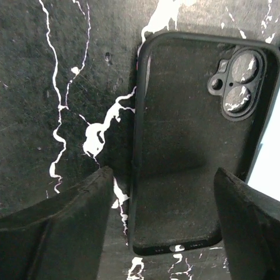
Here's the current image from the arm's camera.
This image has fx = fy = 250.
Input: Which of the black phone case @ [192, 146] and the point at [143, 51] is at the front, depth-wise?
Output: the point at [143, 51]
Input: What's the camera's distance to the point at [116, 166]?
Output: 15.1 centimetres
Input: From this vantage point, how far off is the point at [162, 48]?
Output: 12.0 centimetres
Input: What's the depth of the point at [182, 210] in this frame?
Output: 17.5 centimetres
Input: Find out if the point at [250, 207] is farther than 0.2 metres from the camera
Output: no
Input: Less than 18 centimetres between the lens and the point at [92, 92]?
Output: yes
